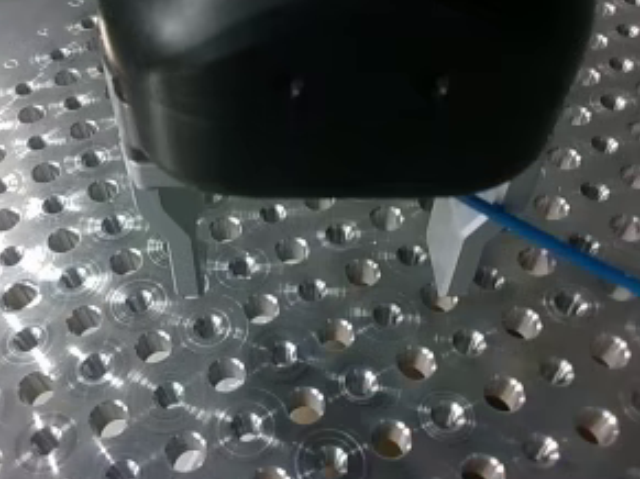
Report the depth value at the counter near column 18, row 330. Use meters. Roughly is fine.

I'd estimate 0.16 meters.

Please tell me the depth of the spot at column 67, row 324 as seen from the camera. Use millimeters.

Maybe 165 millimeters.

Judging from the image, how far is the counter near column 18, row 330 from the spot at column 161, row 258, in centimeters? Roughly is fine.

Approximately 4 centimeters.

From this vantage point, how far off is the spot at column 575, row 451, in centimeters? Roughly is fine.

The spot at column 575, row 451 sits about 15 centimeters away.

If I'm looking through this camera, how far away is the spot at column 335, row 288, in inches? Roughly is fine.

7 inches or so.

